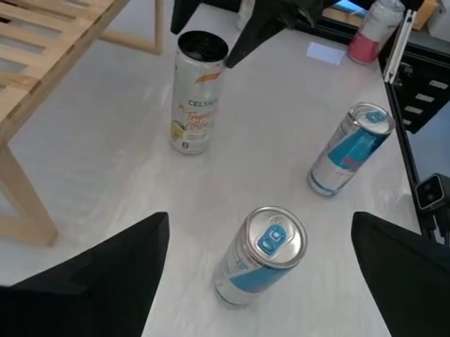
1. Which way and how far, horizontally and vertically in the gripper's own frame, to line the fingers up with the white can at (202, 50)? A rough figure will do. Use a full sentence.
To line the gripper up with the white can at (202, 50) in its own frame, it should move 0.04 meters left and 0.07 meters up.
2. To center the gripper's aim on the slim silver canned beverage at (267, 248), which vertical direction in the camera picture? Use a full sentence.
Seen from the hand camera, aiming at the slim silver canned beverage at (267, 248) calls for a shift down.
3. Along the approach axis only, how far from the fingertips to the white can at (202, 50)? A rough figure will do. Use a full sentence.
Counting only the direction the gripper points, the white can at (202, 50) is ahead of the jaw tips by 0.24 meters.
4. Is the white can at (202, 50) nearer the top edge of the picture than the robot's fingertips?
Yes.
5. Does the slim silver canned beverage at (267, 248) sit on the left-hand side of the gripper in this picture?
no
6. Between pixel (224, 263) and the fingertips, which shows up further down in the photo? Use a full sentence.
In the photo, pixel (224, 263) appears further down.
